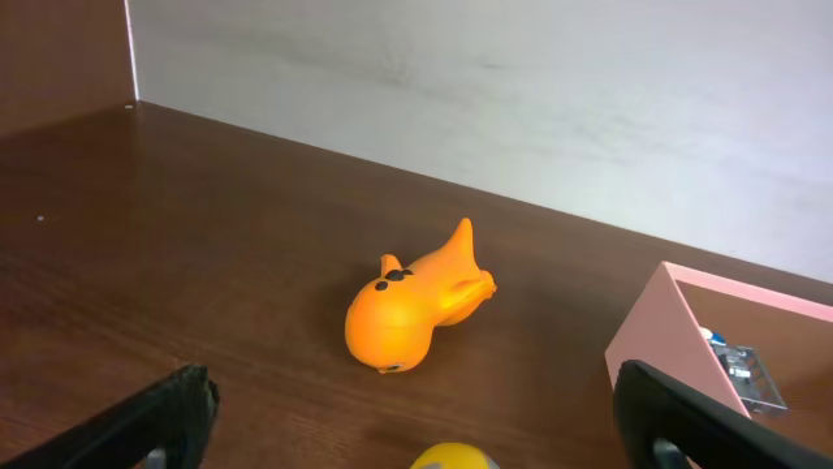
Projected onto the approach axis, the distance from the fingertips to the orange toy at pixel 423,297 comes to 17.8 centimeters.
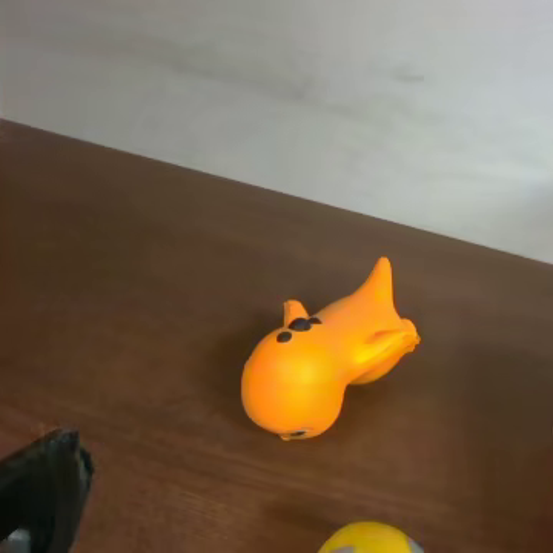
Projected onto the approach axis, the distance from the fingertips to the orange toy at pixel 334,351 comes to 17.8 centimeters.
